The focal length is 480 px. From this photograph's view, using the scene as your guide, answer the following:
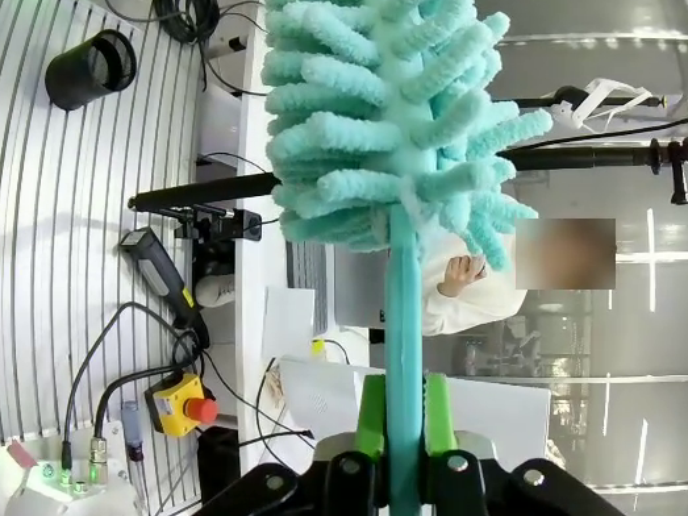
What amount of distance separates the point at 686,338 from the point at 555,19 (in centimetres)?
187.3

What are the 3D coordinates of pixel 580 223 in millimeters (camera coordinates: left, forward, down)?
(-752, 1388, -116)

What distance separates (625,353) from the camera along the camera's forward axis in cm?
220.4

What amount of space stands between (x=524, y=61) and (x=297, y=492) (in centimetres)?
266.1

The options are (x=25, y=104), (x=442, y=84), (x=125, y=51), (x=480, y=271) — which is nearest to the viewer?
(x=442, y=84)

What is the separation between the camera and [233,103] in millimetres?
824

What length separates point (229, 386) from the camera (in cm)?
78.0

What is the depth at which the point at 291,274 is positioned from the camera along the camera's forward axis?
2.841 ft

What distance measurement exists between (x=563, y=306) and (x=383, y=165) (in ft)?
8.26

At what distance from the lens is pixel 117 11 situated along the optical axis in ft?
1.93

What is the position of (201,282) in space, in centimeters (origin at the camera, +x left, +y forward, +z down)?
(23.5, 76.4, 3.9)

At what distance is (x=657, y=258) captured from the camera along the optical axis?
2.14m

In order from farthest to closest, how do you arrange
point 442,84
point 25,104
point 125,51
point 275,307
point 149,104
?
point 275,307 > point 149,104 > point 125,51 > point 25,104 > point 442,84

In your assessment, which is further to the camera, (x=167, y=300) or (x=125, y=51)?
(x=167, y=300)

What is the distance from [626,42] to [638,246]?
1.11 meters

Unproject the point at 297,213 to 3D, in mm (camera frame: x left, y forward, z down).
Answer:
(12, 125, -12)

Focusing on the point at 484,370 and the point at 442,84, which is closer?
the point at 442,84

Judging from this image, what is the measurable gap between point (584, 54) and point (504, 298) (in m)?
1.59

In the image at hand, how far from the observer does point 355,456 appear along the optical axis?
10.3cm

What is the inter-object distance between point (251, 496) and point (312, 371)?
538mm

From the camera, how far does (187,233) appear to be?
0.72m

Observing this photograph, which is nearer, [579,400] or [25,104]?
[25,104]

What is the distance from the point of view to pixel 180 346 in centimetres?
73.9
